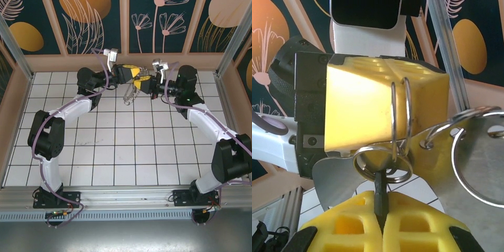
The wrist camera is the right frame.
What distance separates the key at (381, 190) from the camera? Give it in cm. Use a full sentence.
From where the picture was taken, the key at (381, 190) is about 7.6 centimetres away.
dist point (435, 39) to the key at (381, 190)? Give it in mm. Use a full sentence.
A straight line from point (435, 39) to the key at (381, 190) would be 766 millimetres long.
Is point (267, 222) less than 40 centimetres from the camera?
no
